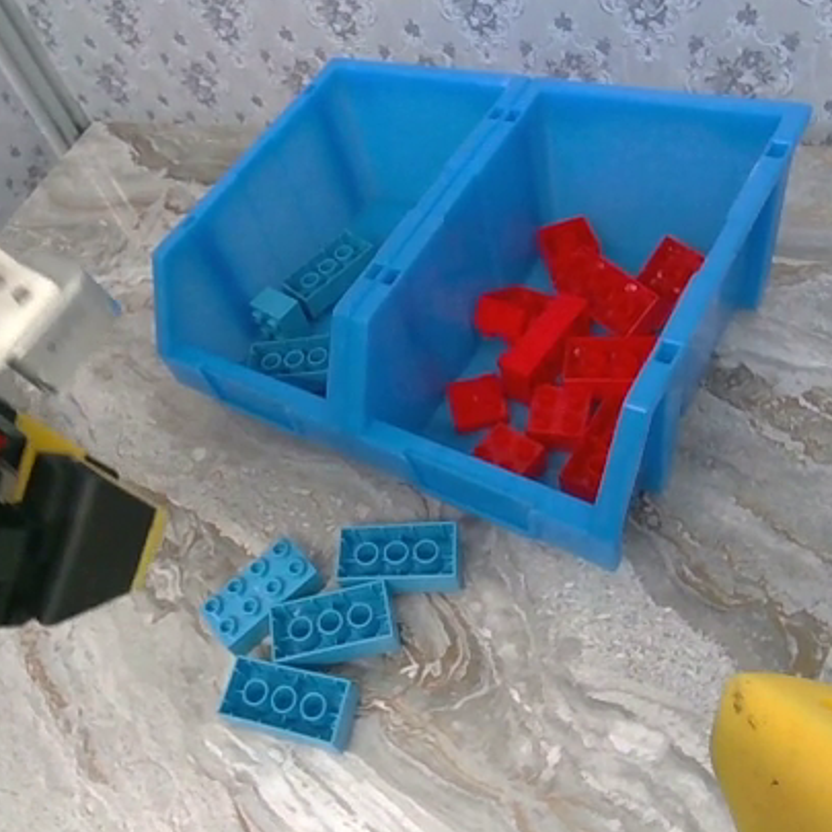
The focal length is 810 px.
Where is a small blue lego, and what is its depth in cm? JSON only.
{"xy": [303, 707], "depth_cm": 39.1}
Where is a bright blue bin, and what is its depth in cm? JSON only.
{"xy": [467, 210], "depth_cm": 44.7}
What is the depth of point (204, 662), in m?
0.445
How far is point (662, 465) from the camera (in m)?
0.394
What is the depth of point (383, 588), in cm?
41.3
